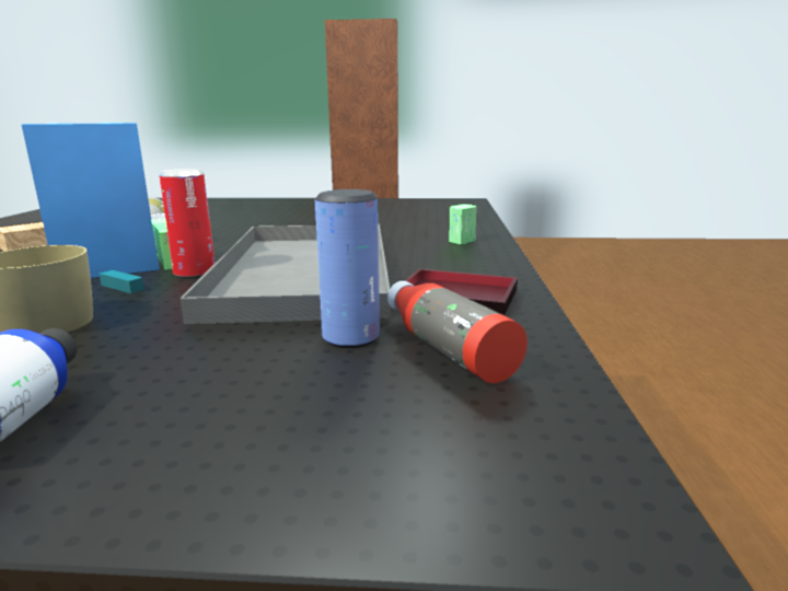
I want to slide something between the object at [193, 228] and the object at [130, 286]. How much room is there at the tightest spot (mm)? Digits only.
51
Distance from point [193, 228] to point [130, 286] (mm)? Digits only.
101
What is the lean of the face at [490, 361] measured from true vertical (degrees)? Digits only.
0
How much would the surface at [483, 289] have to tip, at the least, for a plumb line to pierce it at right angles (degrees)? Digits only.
1
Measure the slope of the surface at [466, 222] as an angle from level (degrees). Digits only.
90
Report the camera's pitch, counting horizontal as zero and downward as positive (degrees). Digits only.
18
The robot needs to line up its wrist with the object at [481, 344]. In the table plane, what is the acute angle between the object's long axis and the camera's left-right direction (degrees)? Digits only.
61
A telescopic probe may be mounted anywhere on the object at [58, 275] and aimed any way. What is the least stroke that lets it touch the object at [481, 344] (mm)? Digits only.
299
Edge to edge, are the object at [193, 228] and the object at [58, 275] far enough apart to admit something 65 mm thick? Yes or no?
yes
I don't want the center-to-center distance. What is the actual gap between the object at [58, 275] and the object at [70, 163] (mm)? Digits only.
117
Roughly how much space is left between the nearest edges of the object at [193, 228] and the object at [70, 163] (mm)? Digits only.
32
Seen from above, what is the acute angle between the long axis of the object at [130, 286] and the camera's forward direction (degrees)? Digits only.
57
